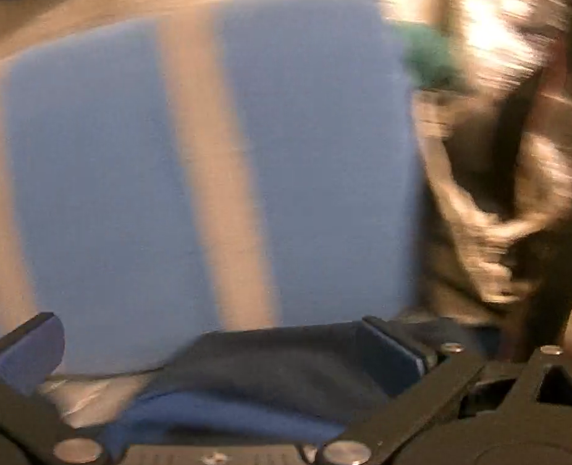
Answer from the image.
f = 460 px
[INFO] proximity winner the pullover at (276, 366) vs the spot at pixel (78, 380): pullover at (276, 366)
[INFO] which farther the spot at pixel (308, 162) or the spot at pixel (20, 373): spot at pixel (308, 162)
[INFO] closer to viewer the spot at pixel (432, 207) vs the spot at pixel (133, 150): spot at pixel (133, 150)
